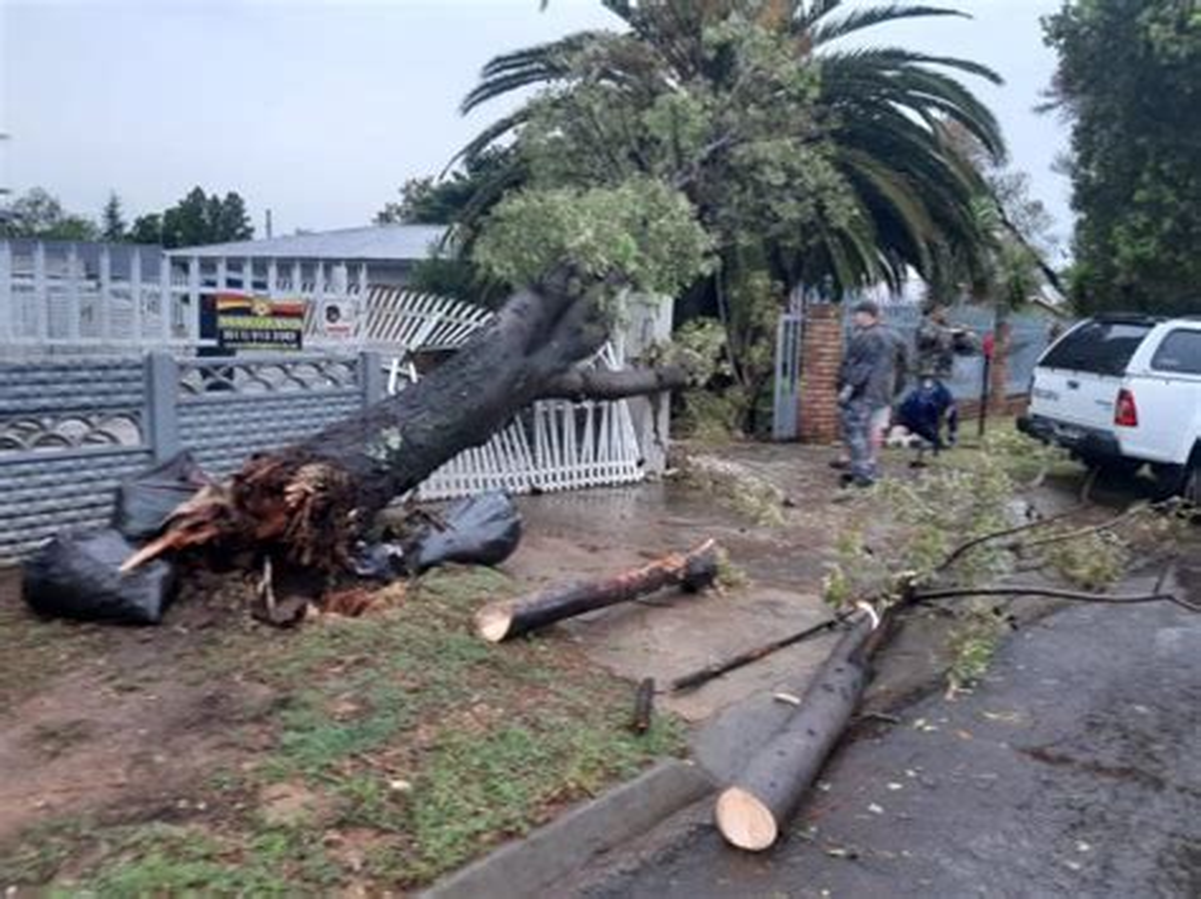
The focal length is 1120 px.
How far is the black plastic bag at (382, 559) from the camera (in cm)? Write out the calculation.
Opposite edges: (352, 561), (405, 561)
True size ≈ 28.1 cm
Size in the image = 405 - 352 = 53 px
Distance = focal length * true size / size in the image = 1120 * 28.1 / 53 = 593.8 cm
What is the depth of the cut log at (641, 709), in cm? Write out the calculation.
Opposite edges: (649, 677), (638, 735)
True size ≈ 23.5 cm
Size in the image = sqrt((649 - 638)^2 + (735 - 677)^2) = 59 px
Distance = focal length * true size / size in the image = 1120 * 23.5 / 59 = 446.1 cm
